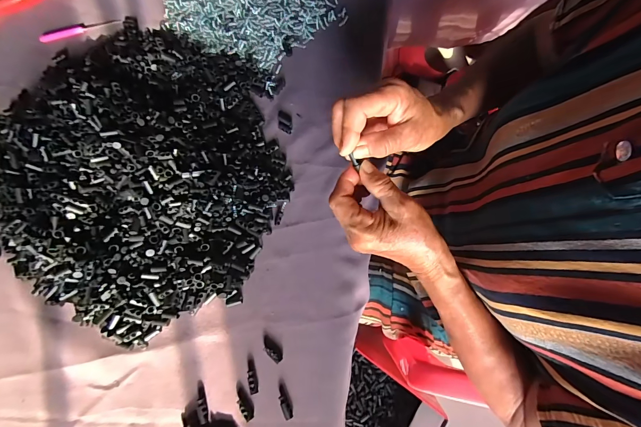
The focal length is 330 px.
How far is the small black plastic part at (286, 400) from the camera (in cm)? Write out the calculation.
Edges: (280, 381), (290, 419)
Real size: about 4.3 cm
Apparent size = sqrt((290 - 280)^2 + (419 - 381)^2) = 39 px
Depth = focal length * real size / apparent size = 330 * 4.3 / 39 = 36.4 cm
